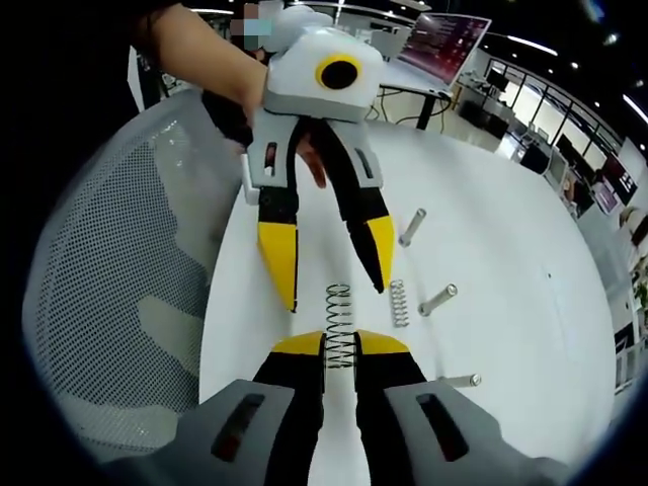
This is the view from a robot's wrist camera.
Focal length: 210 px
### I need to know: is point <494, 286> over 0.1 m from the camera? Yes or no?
Yes.

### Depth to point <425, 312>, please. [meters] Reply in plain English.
The distance between the lens and point <425, 312> is 0.204 m.

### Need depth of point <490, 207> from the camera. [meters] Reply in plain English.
From where the picture was taken, point <490, 207> is about 0.358 m away.

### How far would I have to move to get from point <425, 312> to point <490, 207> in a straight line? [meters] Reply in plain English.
In the real scene, point <425, 312> and point <490, 207> are separated by 0.314 m, point to point.

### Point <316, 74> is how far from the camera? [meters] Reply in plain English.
Point <316, 74> lies at roughly 0.097 m from the camera.

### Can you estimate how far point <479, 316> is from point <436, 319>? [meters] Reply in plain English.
The distance separating point <436, 319> and point <479, 316> is roughly 0.069 m.

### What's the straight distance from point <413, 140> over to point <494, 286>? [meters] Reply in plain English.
A straight line from point <413, 140> to point <494, 286> would be 0.402 m long.

